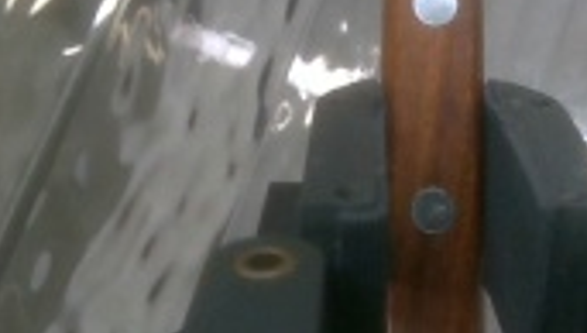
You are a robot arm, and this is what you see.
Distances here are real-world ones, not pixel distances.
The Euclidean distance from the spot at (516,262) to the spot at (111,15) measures 6.9 cm.
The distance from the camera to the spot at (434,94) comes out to 8.5 cm.
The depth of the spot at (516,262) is 7.6 cm.
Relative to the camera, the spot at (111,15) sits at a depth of 11.1 cm.
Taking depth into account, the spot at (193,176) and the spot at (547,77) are 8.3 cm apart.
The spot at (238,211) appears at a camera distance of 17.9 cm.
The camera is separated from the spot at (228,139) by 16.2 cm.
